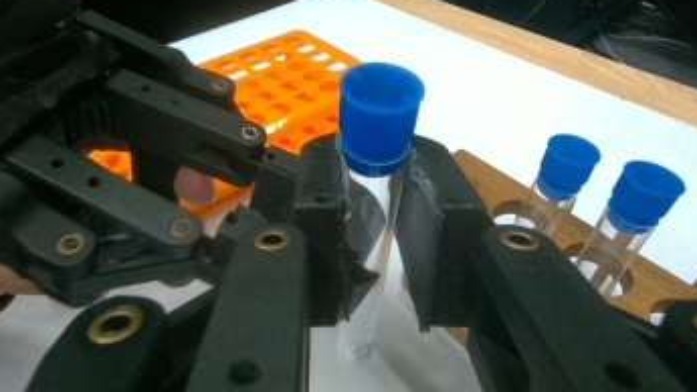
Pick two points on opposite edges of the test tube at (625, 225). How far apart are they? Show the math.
Physical size ≈ 1.5 cm
Endpoints: (605, 212), (647, 239)
Apparent size = √((647 - 605)² + (239 - 212)²) = 50 px
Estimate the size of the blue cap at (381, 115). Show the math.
Physical size ≈ 1.9 cm
Endpoints: (381, 63), (381, 174)
Apparent size = 174 - 63 = 111 px
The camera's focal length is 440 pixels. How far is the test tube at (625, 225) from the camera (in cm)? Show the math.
Distance = focal length · physical size / apparent size = 440 · 1.5 / 50 = 13.2 cm
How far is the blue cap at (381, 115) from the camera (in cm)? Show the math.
Distance = focal length · physical size / apparent size = 440 · 1.9 / 111 = 7.5 cm
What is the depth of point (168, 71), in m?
0.15
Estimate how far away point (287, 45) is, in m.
0.39
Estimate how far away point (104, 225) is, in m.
0.11
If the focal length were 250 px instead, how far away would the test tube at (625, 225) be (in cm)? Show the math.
Distance = focal length · physical size / apparent size = 250 · 1.5 / 50 = 7.5 cm
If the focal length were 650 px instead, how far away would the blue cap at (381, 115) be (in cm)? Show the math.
Distance = focal length · physical size / apparent size = 650 · 1.9 / 111 = 11.1 cm
